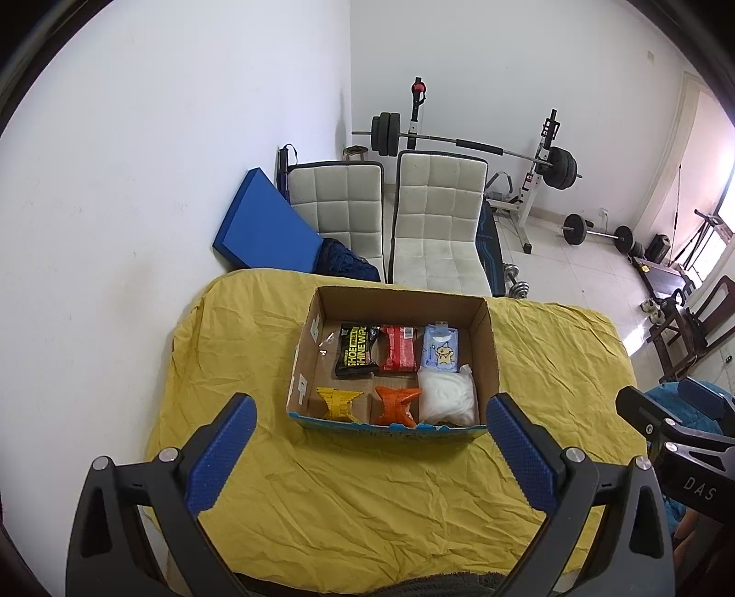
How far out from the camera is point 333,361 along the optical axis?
572mm

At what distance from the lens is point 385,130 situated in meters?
1.564

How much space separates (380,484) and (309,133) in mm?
1469

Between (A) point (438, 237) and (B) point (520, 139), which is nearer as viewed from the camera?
(A) point (438, 237)

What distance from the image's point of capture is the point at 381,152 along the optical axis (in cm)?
168.3

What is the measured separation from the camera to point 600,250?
6.502 ft

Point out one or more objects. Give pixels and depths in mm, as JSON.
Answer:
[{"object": "red pack", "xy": [398, 348], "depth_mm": 553}, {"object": "white soft bag", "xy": [449, 397], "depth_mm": 461}, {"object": "light blue wipes pack", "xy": [440, 348], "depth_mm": 541}, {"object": "yellow packet", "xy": [338, 403], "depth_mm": 463}, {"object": "open cardboard box", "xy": [491, 348], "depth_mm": 470}, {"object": "yellow cloth", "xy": [367, 495], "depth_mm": 416}]

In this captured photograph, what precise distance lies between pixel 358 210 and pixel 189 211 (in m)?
0.682

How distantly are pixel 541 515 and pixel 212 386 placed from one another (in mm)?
738

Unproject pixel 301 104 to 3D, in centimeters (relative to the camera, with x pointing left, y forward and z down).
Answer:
(32.4, 101.2, -95.1)

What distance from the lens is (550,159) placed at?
1516 mm

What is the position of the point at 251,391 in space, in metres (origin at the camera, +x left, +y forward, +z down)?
(0.246, 0.519, 0.165)

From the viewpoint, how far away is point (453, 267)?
1196mm

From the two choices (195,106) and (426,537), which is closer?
(426,537)

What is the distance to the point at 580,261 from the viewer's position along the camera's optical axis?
1.866m

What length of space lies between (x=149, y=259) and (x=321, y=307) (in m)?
0.407

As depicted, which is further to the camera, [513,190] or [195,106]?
[513,190]

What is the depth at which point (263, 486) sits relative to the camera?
0.400 metres
